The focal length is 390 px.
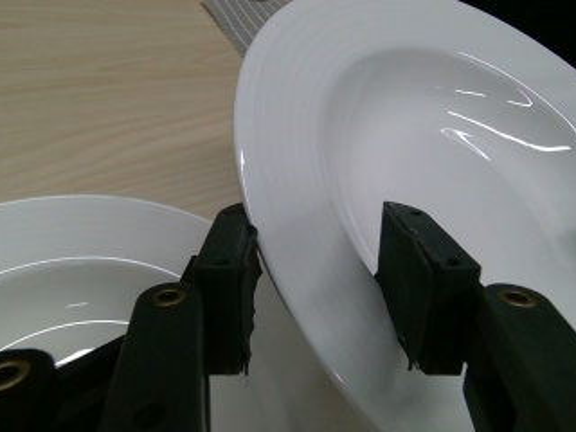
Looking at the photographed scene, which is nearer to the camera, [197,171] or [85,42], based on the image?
[197,171]

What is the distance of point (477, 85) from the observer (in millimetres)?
183

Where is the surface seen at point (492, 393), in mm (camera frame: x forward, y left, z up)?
(67, -35, -30)

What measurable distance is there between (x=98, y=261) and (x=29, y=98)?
0.502 ft

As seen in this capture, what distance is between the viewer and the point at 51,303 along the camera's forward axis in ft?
0.53

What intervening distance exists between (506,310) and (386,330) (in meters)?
0.03

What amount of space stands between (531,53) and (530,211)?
81 mm

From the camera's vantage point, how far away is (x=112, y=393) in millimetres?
51

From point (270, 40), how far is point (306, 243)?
7.5 centimetres

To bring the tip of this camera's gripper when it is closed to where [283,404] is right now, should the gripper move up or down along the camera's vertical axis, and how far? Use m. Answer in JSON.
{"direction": "down", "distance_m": 0.074}

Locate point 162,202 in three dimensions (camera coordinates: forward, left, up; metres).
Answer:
(0.233, 0.075, 0.008)

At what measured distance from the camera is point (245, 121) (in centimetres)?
10.2

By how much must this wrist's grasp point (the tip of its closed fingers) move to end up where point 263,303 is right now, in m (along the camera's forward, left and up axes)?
(0.068, 0.021, -0.033)

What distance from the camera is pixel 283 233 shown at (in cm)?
9.4

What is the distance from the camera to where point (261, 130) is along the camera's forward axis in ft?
0.34

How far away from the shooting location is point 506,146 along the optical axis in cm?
18.7

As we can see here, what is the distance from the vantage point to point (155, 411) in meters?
0.05

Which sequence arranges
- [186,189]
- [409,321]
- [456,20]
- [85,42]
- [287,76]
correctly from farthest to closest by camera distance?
[85,42]
[186,189]
[456,20]
[287,76]
[409,321]

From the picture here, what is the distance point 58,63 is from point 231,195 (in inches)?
6.26

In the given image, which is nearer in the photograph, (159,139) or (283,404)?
(283,404)

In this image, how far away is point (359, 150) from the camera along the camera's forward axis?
0.16 meters

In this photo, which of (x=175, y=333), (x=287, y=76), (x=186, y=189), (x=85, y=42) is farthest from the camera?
(x=85, y=42)

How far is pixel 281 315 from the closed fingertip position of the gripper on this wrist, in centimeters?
7.9

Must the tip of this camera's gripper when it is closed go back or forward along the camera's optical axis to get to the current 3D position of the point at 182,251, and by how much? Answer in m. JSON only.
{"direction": "forward", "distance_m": 0.062}

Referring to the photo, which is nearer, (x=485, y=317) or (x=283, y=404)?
(x=485, y=317)

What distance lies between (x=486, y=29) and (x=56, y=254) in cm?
22.2

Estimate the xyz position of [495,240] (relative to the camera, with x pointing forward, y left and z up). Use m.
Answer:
(0.168, -0.090, -0.011)
